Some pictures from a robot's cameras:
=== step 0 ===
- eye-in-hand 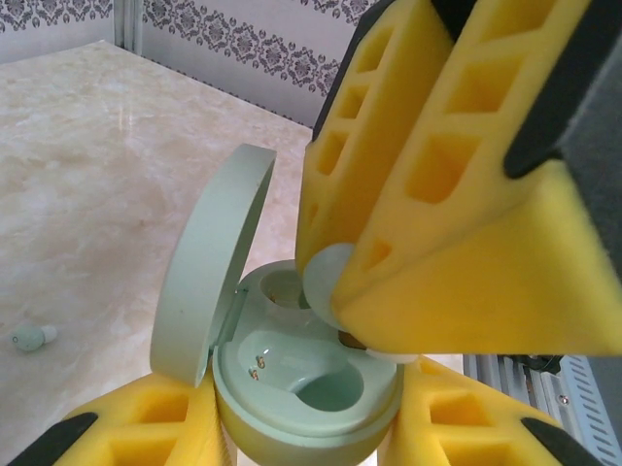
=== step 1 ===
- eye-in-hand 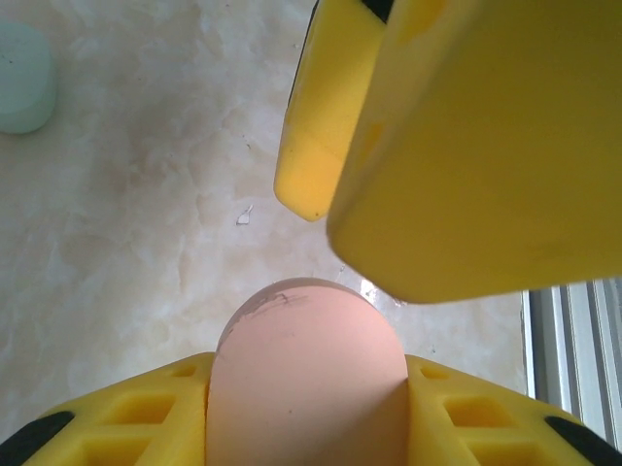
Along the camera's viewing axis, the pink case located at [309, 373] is seventy-one millimetres out.
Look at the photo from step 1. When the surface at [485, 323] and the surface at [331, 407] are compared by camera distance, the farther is the surface at [485, 323].
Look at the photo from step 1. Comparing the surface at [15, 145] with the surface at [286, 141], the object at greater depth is the surface at [15, 145].
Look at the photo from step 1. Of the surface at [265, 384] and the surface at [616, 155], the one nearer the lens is the surface at [616, 155].
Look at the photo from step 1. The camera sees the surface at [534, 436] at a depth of fifty-eight millimetres.
